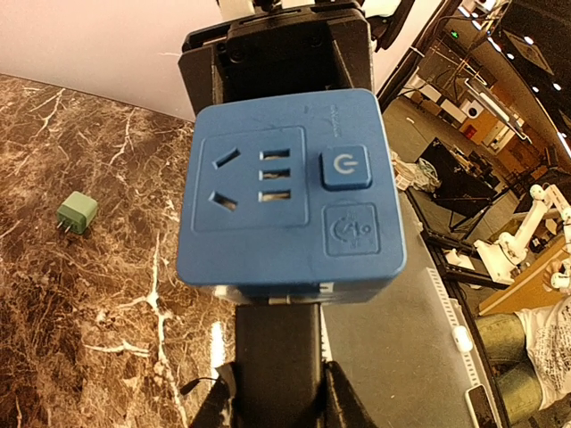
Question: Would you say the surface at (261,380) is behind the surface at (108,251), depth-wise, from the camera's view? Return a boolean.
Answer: false

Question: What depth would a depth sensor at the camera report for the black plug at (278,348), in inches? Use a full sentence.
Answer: The camera depth at the black plug at (278,348) is 3.1 inches.

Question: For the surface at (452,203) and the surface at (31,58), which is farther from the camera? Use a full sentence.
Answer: For the surface at (452,203) versus the surface at (31,58), the deeper object is the surface at (452,203).

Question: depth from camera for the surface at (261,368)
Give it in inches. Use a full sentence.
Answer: Along the camera's viewing axis, the surface at (261,368) is 3.1 inches out.

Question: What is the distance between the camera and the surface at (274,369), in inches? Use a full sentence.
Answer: In this image, the depth of the surface at (274,369) is roughly 3.1 inches.

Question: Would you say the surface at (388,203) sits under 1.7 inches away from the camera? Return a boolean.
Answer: false

